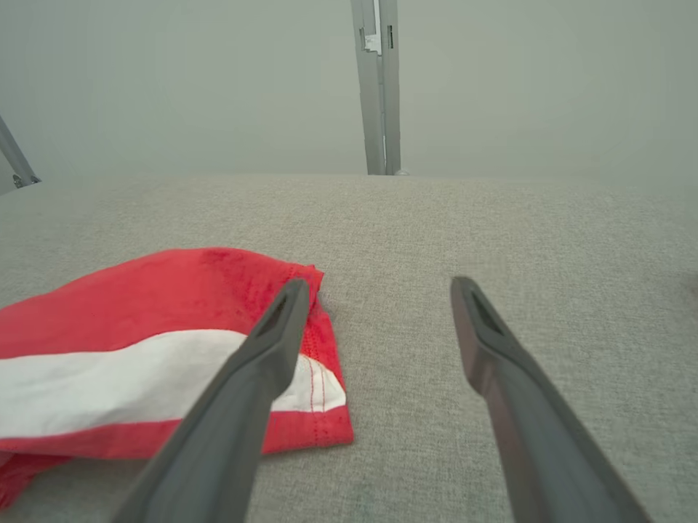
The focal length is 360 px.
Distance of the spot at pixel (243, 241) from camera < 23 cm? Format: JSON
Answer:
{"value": false}
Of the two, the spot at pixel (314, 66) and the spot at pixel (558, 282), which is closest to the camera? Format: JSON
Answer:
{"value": "spot at pixel (558, 282)"}
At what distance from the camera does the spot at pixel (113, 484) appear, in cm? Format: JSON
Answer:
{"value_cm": 17.2}
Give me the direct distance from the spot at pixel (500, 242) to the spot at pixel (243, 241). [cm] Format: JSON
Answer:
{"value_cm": 21.6}
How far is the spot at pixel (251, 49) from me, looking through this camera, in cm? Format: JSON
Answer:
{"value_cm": 67.2}
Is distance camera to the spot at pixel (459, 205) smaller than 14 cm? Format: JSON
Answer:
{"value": false}
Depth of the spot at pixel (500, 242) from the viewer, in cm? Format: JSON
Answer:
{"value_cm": 28.1}
